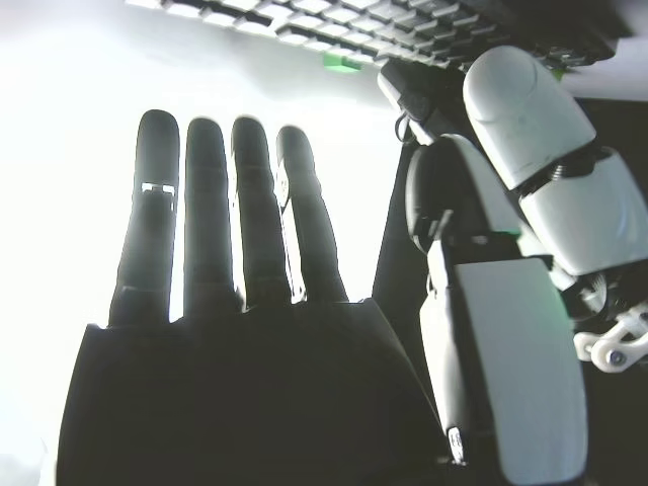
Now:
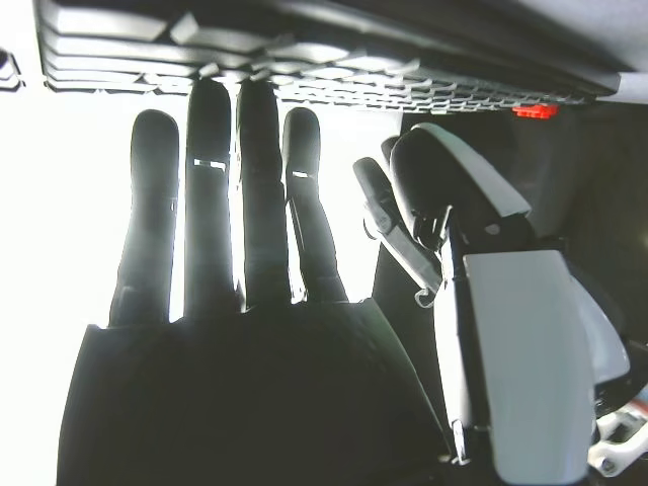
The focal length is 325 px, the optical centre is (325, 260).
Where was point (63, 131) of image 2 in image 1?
[91, 78]
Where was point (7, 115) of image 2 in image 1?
[41, 57]
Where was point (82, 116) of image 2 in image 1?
[110, 67]
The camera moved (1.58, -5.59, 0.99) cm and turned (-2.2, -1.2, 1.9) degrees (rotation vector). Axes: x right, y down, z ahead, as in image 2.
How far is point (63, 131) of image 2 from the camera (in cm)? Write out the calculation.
Match in image 1: (91, 78)
Lens distortion: too large to triangulate
Estimated depth: about 26.6 cm
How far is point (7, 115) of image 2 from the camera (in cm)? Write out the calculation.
Match in image 1: (41, 57)
Lens distortion: too large to triangulate
Estimated depth: about 23.8 cm
